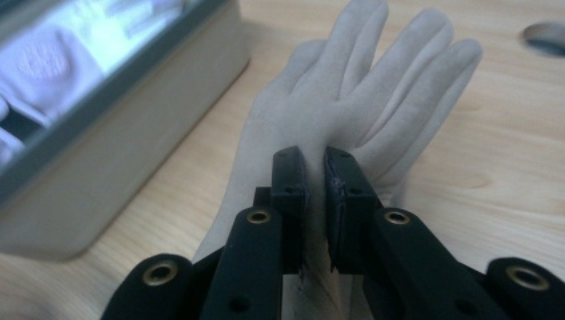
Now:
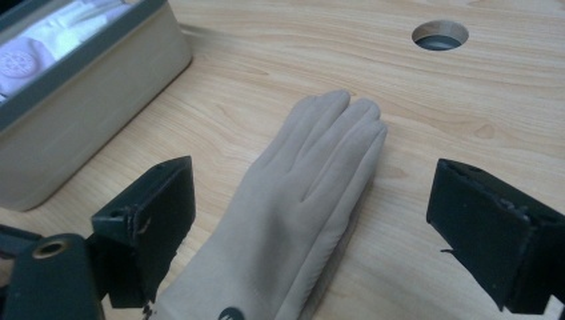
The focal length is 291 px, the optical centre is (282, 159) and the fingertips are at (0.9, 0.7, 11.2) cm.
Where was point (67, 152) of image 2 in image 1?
[120, 182]
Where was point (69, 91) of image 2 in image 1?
[131, 103]
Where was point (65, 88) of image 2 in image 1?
[128, 99]
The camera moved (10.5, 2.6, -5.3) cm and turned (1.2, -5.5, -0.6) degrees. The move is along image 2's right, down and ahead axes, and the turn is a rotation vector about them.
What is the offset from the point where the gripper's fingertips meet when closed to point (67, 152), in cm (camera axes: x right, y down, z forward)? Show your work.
Match in image 1: (120, 182)
Lens distortion: small
Without the rotation = (120, 182) rotated by (-1.2, 5.5, 0.6) degrees = (154, 185)
Shift in x = 154 − 67 = 87 px
Pixels from centre = 154 − 282 = -128 px
Depth = (focal length × move right − pixels from centre × move ahead) ÷ shift = (291 × 10.5 − (-128) × (-5.3)) ÷ 87 = (3055.5 − 678.4) ÷ 87 = 2377.1 ÷ 87 = 27.3 cm
Right of the camera ≈ -20.4 cm
Down from the camera ≈ -0.7 cm
From the fingertips = (right, down, depth) − fingertips = (-20.4, -0.7, 27.3) − (0.9, 0.7, 11.2) = (-21.3, -1.4, 16.1) cm
Between the fingers? no
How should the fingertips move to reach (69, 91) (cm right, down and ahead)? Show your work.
Match in image 1: (131, 103)
Lens distortion: small
Without the rotation = (131, 103) rotated by (-1.2, 5.5, 0.6) degrees = (166, 110)
Shift in x = 166 − 69 = 97 px
Pixels from centre = 166 − 282 = -116 px
Depth = (focal length × move right − pixels from centre × move ahead) ÷ shift = (291 × 10.5 − (-116) × (-5.3)) ÷ 97 = (3055.5 − 614.8) ÷ 97 = 2440.7 ÷ 97 = 25.2 cm
Right of the camera ≈ -18.6 cm
Down from the camera ≈ -6.0 cm
From the fingertips = (right, down, depth) − fingertips = (-18.6, -6.0, 25.2) − (0.9, 0.7, 11.2) = (-19.5, -6.7, 14.0) cm
Between the fingers? no
